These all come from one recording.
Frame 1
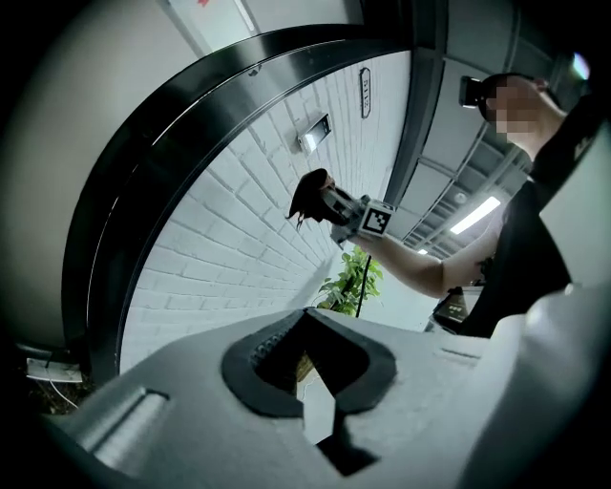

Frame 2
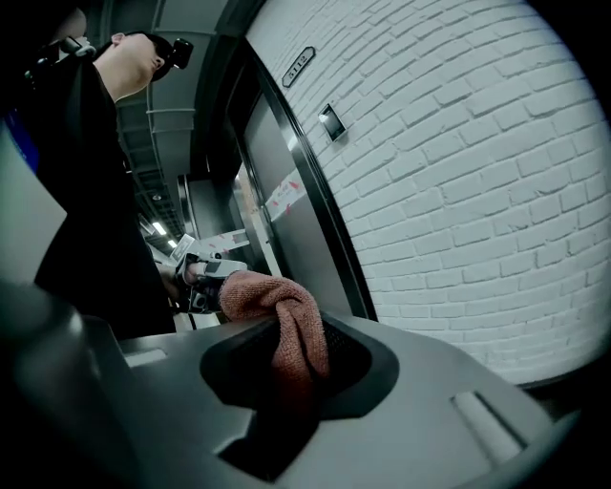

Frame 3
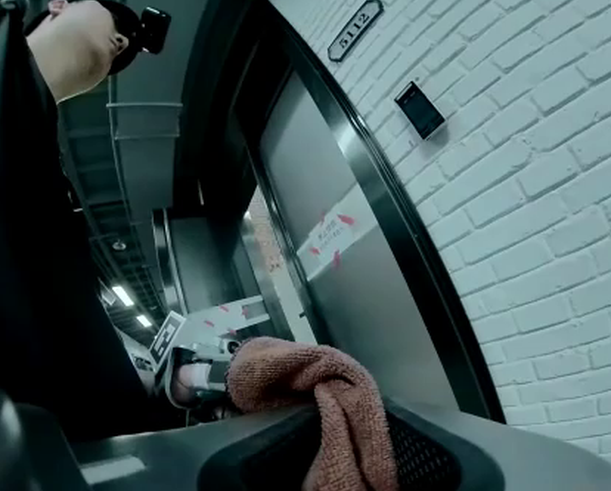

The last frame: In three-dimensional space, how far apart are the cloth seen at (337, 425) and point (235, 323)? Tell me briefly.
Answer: About 1.999 meters.
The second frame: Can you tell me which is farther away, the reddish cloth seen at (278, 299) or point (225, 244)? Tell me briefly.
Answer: Looks like point (225, 244).
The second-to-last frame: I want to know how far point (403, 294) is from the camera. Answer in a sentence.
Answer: I'd estimate 0.467 meters.
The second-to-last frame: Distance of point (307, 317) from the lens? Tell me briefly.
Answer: Around 0.094 meters.
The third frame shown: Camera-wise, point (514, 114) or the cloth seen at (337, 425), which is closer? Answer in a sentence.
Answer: That's the cloth seen at (337, 425).
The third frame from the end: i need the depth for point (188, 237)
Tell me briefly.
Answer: 0.277 meters.
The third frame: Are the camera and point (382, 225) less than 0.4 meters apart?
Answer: No
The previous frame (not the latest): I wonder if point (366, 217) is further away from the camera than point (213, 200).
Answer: No
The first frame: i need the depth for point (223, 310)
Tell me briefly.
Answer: Close to 0.513 meters.
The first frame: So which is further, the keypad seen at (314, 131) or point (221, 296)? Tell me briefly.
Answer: Point (221, 296), by depth.
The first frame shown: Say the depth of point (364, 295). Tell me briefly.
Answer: Roughly 1.362 meters from the viewpoint.
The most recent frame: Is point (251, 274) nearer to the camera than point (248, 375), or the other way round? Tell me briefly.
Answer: Point (248, 375), I think.
